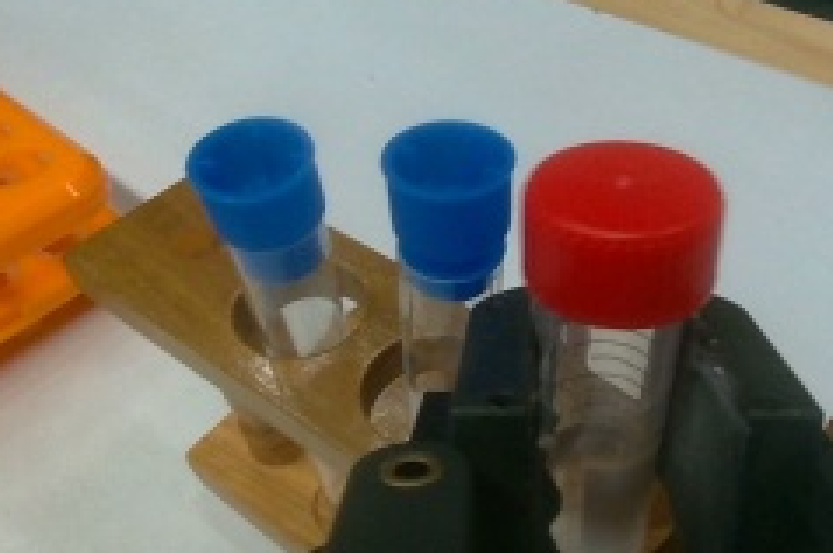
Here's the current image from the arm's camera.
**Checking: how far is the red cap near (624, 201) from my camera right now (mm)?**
~63 millimeters

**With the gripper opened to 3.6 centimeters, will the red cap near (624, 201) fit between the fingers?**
Yes

